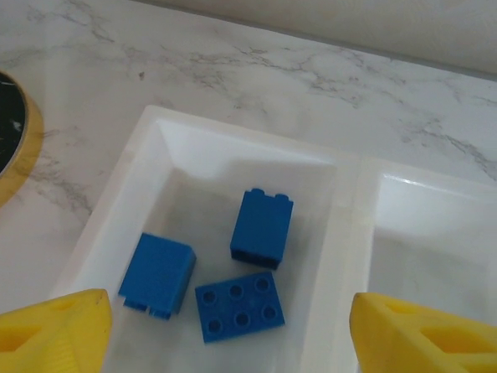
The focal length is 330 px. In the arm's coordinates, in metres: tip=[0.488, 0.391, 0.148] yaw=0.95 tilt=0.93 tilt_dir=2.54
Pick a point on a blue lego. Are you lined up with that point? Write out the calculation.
Blue lego: pixel (241, 306)
Spot straight below the gripper: (236, 334)
Gap right in the picture ~ 0.003 m
Gap up in the picture ~ 0.015 m
Picture right, in the arm's axes = (cos(yaw), sin(yaw)) = (cos(0.95), sin(0.95)) = (0.582, 0.813)
Picture up, in the arm's axes = (-sin(yaw), cos(yaw)) = (-0.813, 0.582)
Move = gap right * picture right + gap up * picture up = 0.003 * (0.582, 0.813) + 0.015 * (-0.813, 0.582) = (-0.010, 0.011) m
Goal = tip + move = (0.488, 0.391) + (-0.010, 0.011) = (0.478, 0.402) m
Distance to move = sqrt((-0.010)**2 + 0.011**2) = 0.015 m
Lined up (within 0.02 m)? 0.015 < 0.02, so yes
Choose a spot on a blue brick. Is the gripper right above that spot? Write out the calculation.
Blue brick: pixel (261, 228)
Spot straight below the gripper: (236, 334)
Gap right in the picture ~ 0.015 m
Gap up in the picture ~ 0.058 m
Picture right, in the arm's axes = (cos(yaw), sin(yaw)) = (cos(0.95), sin(0.95)) = (0.582, 0.813)
Picture up, in the arm's axes = (-sin(yaw), cos(yaw)) = (-0.813, 0.582)
Move = gap right * picture right + gap up * picture up = 0.015 * (0.582, 0.813) + 0.058 * (-0.813, 0.582) = (-0.038, 0.046) m
Goal = tip + move = (0.488, 0.391) + (-0.038, 0.046) = (0.450, 0.437) m
Distance to move = sqrt((-0.038)**2 + 0.046**2) = 0.060 m
Lined up (within 0.02 m)? 0.060 >= 0.02, so no
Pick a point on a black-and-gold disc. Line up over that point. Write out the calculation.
Black-and-gold disc: pixel (1, 119)
Spot straight below the gripper: (236, 334)
Gap right in the picture ~ -0.185 m
Gap up in the picture ~ 0.153 m
Picture right, in the arm's axes = (cos(yaw), sin(yaw)) = (cos(0.95), sin(0.95)) = (0.582, 0.813)
Picture up, in the arm's axes = (-sin(yaw), cos(yaw)) = (-0.813, 0.582)
Move = gap right * picture right + gap up * picture up = -0.185 * (0.582, 0.813) + 0.153 * (-0.813, 0.582) = (-0.232, -0.061) m
Goal = tip + move = (0.488, 0.391) + (-0.232, -0.061) = (0.256, 0.330) m
Distance to move = sqrt((-0.232)**2 + (-0.061)**2) = 0.240 m
Lined up before moving (within 0.02 m)? 0.240 >= 0.02, so no
